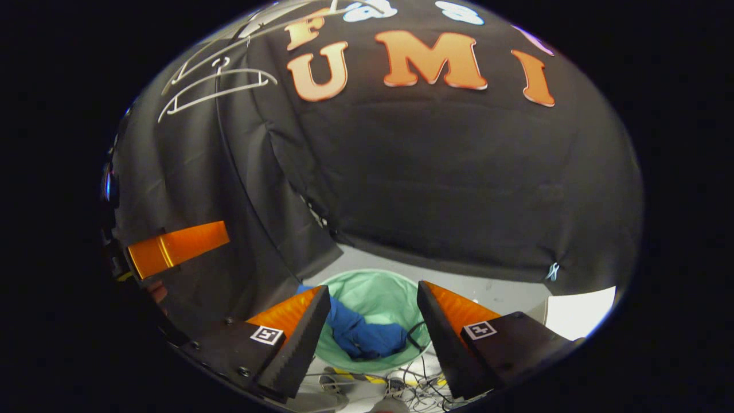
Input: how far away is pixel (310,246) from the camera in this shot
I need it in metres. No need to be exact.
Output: 1.16
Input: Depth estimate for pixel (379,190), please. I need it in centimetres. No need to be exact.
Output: 83
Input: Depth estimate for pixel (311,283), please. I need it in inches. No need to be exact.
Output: 44
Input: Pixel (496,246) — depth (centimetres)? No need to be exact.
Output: 81
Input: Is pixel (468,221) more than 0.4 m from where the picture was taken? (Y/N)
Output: Y
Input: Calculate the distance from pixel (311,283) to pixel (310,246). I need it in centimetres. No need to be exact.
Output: 29
